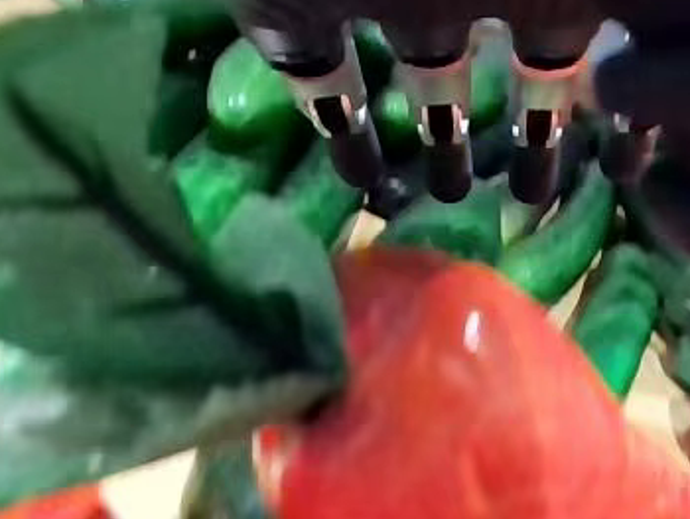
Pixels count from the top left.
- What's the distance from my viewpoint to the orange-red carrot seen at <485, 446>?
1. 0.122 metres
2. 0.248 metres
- 1
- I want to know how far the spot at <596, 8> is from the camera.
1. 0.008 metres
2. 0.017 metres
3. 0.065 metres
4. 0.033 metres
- 3
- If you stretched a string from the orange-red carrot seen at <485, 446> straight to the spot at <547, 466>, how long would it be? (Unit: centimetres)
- 1.5 centimetres
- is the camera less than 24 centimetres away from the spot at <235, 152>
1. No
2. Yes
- 1
